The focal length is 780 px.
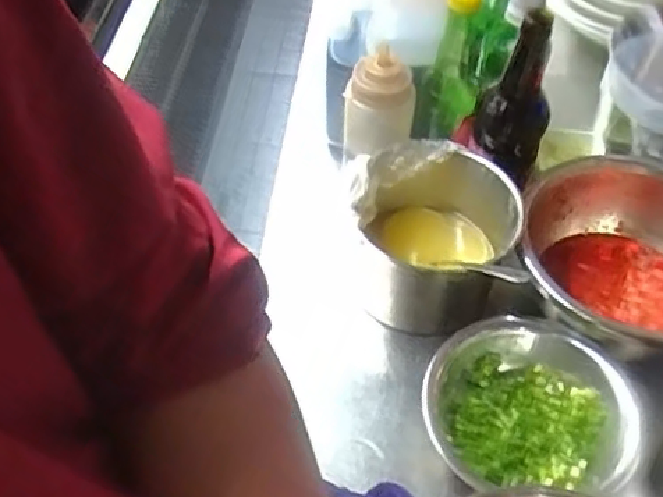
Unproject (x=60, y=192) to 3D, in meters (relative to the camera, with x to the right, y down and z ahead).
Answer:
(-0.095, -0.020, 0.275)

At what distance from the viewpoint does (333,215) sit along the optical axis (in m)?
1.784

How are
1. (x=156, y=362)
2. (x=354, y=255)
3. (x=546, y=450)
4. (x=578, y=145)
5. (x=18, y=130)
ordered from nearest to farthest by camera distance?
1. (x=18, y=130)
2. (x=156, y=362)
3. (x=546, y=450)
4. (x=578, y=145)
5. (x=354, y=255)

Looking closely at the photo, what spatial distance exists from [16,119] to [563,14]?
0.858 meters

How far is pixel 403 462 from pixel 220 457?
1.105 ft

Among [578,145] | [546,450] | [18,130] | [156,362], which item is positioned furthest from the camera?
[578,145]

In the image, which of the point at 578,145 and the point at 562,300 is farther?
the point at 578,145

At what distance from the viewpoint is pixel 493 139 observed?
742 millimetres

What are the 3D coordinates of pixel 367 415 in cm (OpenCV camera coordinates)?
(3.1, 14.5, 68.1)

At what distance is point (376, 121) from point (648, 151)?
0.292 m

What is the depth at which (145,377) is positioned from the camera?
1.130 ft

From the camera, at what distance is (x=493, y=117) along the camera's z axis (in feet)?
2.352

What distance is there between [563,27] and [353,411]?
59.5 centimetres

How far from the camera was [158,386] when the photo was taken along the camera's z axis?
347 mm

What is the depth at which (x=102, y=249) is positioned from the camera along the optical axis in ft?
0.972

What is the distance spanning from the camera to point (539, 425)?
25.95 inches

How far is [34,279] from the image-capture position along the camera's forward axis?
0.287 m

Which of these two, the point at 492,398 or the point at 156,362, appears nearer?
the point at 156,362

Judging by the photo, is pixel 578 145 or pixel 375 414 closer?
pixel 375 414

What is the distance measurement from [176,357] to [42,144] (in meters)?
0.122

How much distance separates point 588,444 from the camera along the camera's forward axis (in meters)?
0.646

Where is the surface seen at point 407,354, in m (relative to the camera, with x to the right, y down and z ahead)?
(0.069, 0.096, 0.712)

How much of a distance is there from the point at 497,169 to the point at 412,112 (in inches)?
3.94
